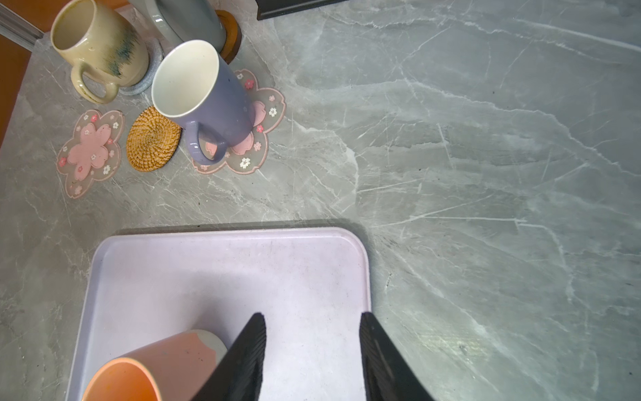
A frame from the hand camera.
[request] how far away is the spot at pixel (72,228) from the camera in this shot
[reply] Roughly 0.354 m
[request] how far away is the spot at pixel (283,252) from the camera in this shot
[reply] Roughly 0.262 m
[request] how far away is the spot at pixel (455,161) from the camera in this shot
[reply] Roughly 0.242 m
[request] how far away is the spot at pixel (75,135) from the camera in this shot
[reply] Roughly 0.395 m
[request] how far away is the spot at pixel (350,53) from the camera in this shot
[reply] Roughly 0.297 m
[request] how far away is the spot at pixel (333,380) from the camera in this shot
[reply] Roughly 0.226 m
